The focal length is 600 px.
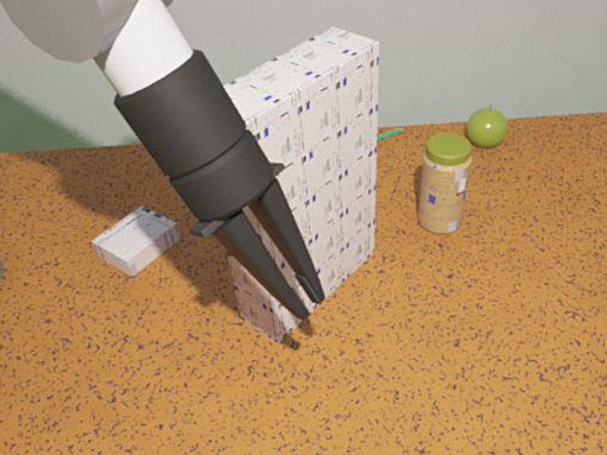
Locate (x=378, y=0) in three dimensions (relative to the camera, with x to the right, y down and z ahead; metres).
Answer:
(0.136, -0.409, 1.080)

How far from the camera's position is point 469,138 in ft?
3.127

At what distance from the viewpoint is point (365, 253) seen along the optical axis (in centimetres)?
77.8

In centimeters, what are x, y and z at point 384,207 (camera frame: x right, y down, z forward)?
(11.8, -2.9, 86.7)

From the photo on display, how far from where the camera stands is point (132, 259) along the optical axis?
78.2 centimetres

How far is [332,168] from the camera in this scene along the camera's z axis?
0.629m

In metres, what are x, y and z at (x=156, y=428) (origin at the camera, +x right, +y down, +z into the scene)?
(-0.151, 0.208, 0.629)

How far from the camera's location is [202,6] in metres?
1.077

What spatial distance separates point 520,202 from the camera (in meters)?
0.856

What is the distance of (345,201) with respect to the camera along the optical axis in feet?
2.231

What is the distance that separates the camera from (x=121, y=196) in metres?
0.921

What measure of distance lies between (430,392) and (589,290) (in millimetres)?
259

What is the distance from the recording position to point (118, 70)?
1.340 ft
